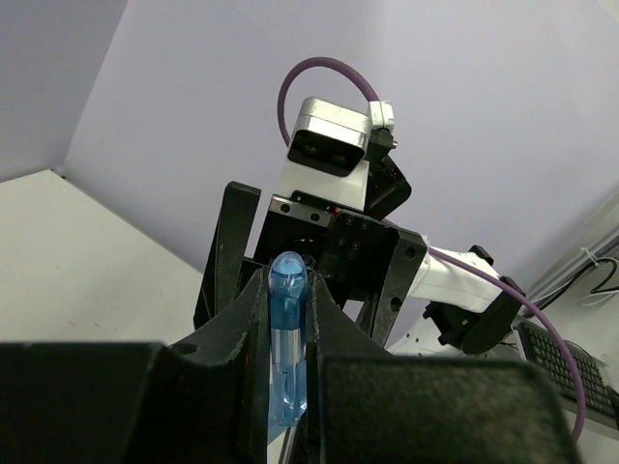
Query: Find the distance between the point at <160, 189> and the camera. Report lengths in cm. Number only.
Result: 86.9
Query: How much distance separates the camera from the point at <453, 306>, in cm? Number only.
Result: 50.6
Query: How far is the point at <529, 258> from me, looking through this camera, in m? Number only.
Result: 0.790
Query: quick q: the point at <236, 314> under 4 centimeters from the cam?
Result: No.
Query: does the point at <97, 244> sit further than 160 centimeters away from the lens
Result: No.
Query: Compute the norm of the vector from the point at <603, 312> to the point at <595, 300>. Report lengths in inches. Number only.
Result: 1.5
